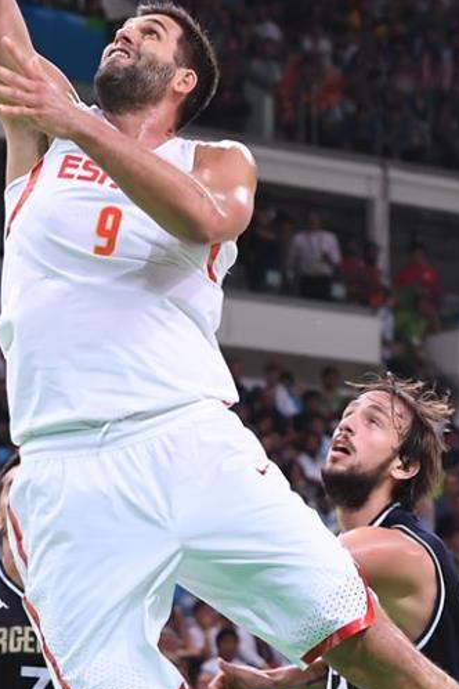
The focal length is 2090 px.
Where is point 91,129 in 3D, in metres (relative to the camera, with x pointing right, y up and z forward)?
(-0.32, 0.50, 4.86)

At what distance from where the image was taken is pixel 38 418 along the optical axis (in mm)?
5157

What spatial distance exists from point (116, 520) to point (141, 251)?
2.21 ft

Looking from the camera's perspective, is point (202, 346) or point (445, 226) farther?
point (445, 226)

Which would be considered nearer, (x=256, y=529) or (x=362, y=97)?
(x=256, y=529)

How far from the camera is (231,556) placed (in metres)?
4.96

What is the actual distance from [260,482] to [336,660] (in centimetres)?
46

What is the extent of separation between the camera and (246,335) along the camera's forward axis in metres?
22.4

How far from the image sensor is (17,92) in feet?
16.0

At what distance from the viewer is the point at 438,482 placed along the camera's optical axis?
640cm

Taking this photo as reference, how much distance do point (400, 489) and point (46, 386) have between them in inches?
61.1

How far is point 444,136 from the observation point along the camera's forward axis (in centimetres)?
2534

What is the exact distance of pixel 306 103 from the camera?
955 inches

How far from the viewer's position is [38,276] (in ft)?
17.1

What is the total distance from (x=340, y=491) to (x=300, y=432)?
13.5 meters

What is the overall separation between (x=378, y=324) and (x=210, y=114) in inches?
117

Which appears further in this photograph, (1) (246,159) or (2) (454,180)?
(2) (454,180)

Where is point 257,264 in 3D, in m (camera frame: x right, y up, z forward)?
(0.31, 0.86, 22.65)

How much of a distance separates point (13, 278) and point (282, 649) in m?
1.14

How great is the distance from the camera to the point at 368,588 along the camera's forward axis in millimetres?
5309

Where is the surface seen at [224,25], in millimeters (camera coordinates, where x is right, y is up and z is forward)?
(-56, 3749, 24518)
